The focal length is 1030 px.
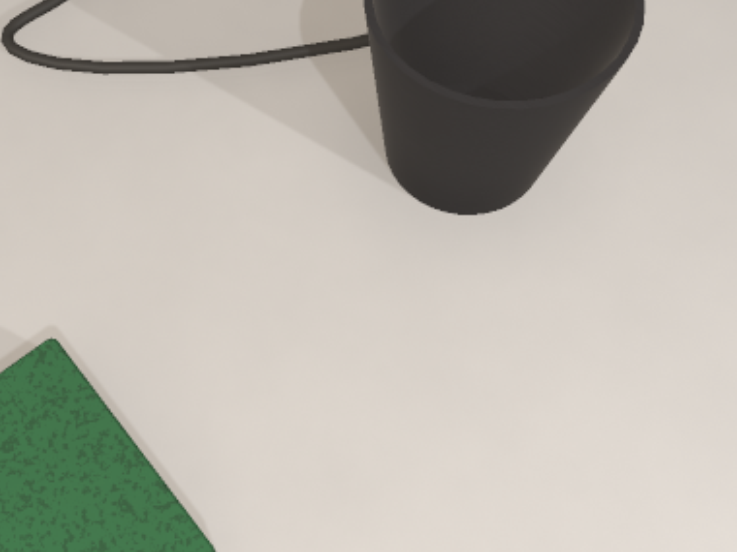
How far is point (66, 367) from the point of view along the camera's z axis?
35.2cm

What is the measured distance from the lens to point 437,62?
425 mm

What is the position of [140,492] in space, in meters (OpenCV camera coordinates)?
(-0.075, 0.072, 0.335)

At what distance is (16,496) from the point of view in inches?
13.05

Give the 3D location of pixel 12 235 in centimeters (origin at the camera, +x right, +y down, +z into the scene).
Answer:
(-14.3, -1.6, 40.1)

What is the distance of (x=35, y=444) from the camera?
339 mm

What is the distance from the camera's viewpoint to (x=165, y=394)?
1.236ft

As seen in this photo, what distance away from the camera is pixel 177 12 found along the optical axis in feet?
1.488

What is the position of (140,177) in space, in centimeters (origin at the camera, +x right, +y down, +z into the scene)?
(-9.4, -4.1, 41.6)

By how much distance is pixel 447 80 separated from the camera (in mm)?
436

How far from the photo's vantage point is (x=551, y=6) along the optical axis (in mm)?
392

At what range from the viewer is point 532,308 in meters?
0.400
